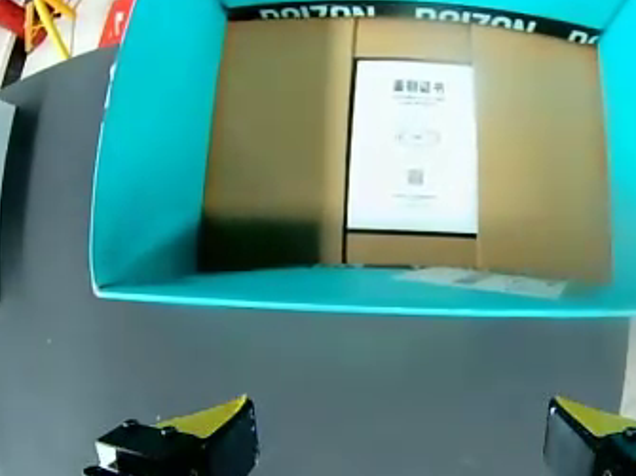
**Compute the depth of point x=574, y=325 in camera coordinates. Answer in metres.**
0.305 m

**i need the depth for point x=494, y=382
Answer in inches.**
12.5 in

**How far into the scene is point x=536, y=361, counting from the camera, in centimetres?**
31.1 cm

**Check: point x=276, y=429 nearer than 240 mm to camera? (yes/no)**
no

